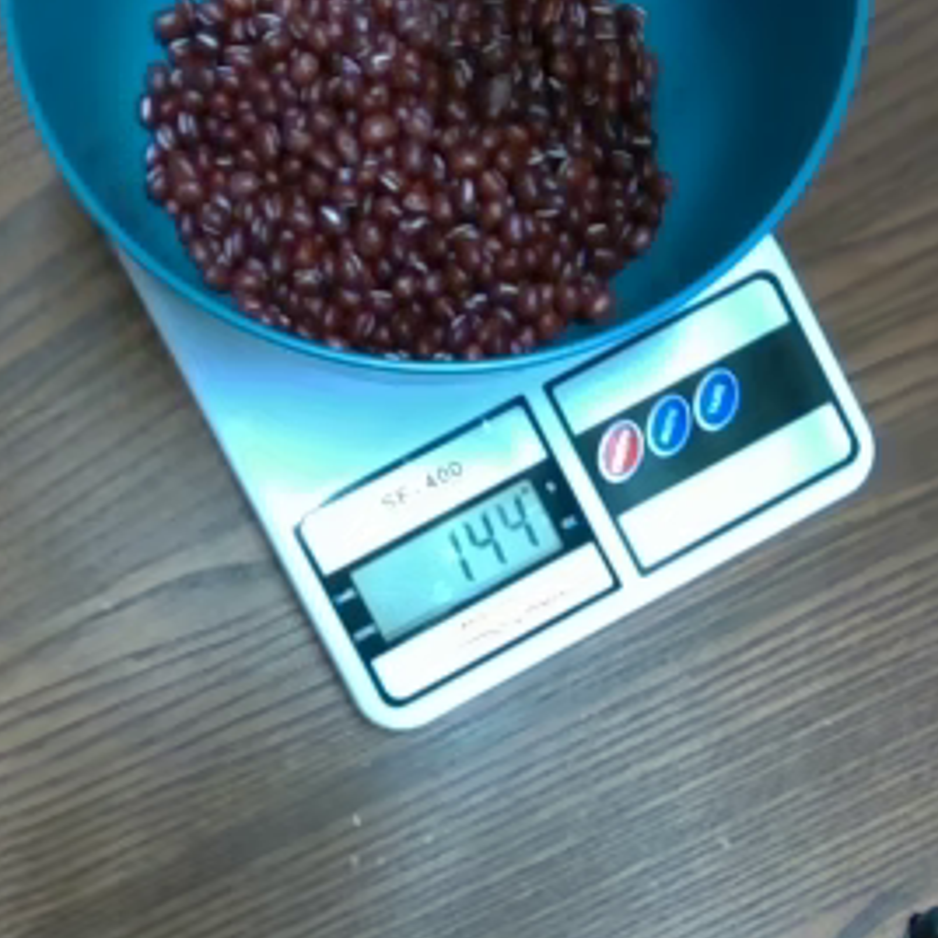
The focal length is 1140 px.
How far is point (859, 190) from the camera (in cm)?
31.9
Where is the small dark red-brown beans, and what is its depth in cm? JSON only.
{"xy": [407, 145], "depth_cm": 25.5}
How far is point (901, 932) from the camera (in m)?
0.300
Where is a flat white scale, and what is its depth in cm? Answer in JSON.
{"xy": [764, 435], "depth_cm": 29.5}
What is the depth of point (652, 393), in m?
0.292
